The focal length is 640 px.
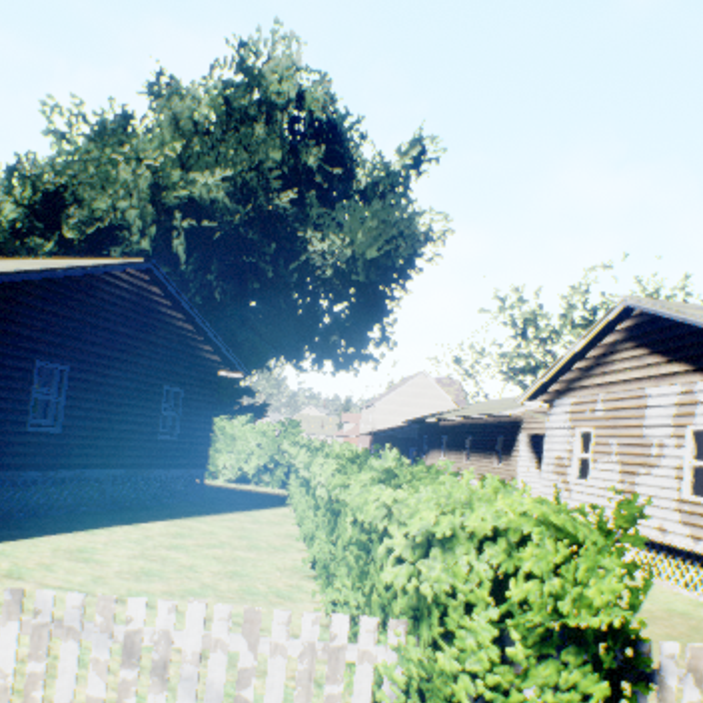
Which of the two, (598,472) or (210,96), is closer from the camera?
(598,472)

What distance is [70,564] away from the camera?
9.95 metres

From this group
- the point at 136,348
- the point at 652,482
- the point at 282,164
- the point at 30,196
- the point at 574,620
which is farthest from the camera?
the point at 282,164

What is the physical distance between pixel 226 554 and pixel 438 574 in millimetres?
9334

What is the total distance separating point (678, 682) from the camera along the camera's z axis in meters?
4.38

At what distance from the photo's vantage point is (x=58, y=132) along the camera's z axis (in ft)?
142

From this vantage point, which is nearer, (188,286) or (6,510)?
(6,510)

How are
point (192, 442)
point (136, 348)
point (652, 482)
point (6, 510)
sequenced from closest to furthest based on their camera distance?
point (6, 510) < point (652, 482) < point (136, 348) < point (192, 442)

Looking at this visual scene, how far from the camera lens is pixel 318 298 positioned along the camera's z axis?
4318cm

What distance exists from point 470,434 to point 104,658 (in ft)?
112

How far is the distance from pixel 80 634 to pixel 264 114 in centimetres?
4442

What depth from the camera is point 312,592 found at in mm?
9200

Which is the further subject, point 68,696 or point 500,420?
point 500,420

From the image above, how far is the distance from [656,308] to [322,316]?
111 ft

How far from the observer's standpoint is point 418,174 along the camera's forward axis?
4993 centimetres

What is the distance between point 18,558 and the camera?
994 cm

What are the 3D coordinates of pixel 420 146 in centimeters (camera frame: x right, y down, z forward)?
(486, -1474, 4874)

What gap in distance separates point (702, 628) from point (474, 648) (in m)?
9.06

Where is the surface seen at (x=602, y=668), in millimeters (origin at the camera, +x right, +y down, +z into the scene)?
(1512, 1927, 3797)

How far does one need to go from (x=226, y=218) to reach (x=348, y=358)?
14.2 metres

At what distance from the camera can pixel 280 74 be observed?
43.2 meters

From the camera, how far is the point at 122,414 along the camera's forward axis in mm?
16874

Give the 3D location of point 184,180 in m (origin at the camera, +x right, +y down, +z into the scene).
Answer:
(-9.60, -9.57, 36.96)
